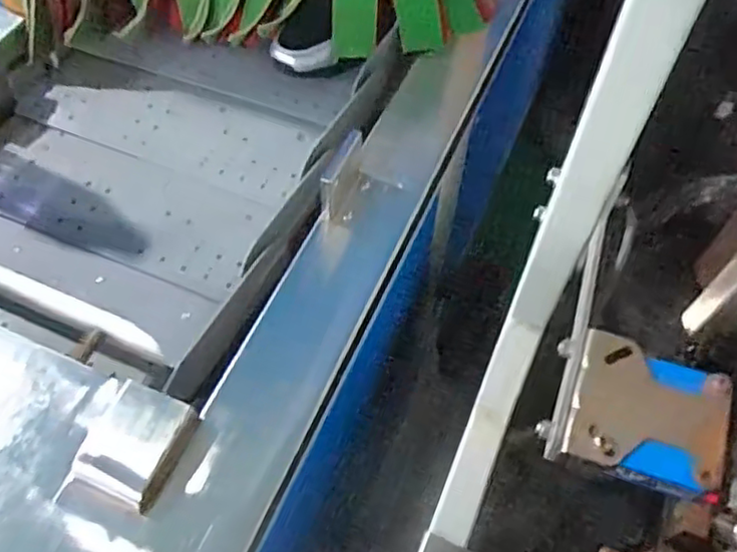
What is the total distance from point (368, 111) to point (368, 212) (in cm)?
13.8

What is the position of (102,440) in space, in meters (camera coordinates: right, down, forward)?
(-0.198, 0.122, 0.483)

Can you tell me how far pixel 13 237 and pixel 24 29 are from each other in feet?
0.91

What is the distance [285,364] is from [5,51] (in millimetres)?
579

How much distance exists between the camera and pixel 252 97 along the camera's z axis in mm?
779

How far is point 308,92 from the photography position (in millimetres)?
768

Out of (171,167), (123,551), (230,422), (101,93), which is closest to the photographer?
(123,551)

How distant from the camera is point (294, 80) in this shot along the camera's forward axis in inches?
30.08

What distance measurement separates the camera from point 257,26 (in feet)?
2.50

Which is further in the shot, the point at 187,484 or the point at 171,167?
the point at 171,167

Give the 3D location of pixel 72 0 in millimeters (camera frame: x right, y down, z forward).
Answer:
(-346, -321, 755)

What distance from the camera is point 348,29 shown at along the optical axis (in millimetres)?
753

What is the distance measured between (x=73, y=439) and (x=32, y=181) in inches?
13.76

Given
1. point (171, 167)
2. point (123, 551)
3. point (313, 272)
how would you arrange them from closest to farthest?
point (123, 551) → point (313, 272) → point (171, 167)

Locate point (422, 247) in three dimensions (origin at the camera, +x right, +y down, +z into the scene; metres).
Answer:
(0.059, -0.032, 0.746)

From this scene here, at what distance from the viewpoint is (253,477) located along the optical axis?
19.29 inches

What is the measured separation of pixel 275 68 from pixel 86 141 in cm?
23.4

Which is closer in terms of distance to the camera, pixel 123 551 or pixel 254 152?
pixel 123 551

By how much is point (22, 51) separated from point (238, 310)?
0.51 metres

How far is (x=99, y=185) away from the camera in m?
0.72

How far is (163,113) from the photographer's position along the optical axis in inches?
30.70

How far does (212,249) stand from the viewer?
2.244ft
